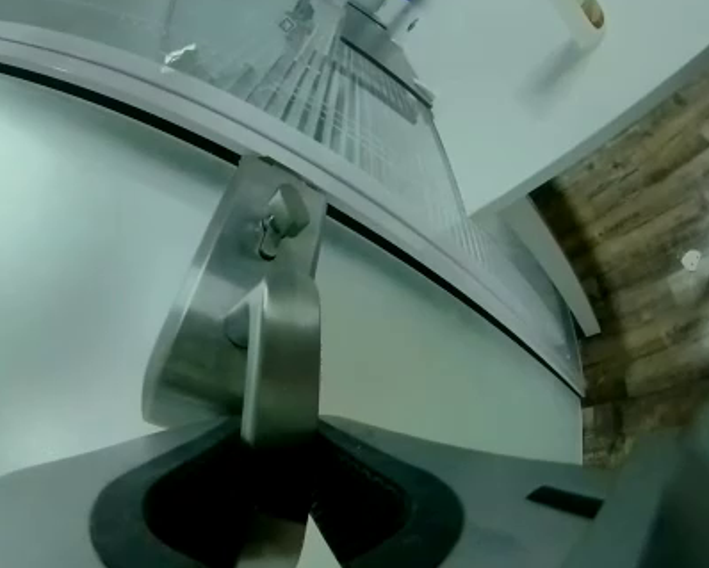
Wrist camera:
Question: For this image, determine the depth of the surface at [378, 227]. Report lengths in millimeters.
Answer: Roughly 233 millimeters.

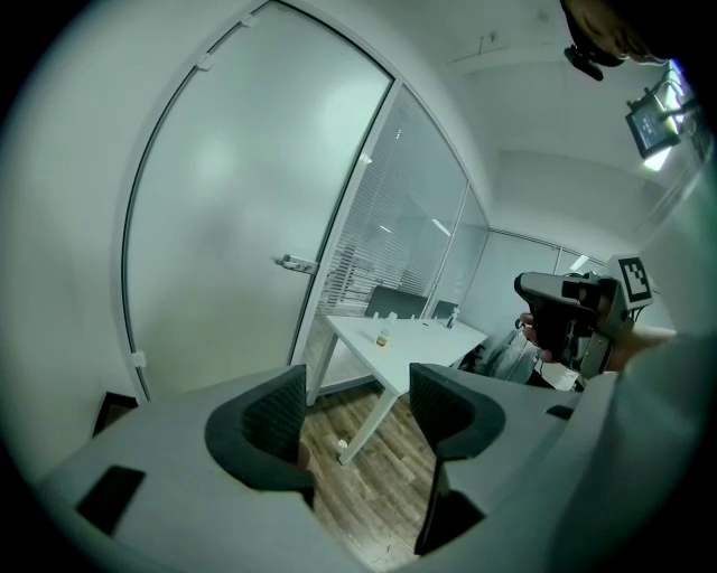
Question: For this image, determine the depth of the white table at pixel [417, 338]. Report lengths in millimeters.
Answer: Roughly 1104 millimeters.

